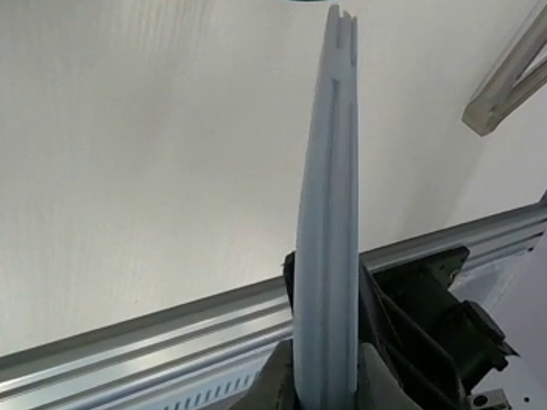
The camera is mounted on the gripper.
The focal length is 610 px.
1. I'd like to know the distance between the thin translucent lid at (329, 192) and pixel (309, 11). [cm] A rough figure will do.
27 cm
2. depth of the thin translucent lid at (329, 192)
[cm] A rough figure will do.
11 cm
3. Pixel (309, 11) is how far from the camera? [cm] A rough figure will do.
36 cm
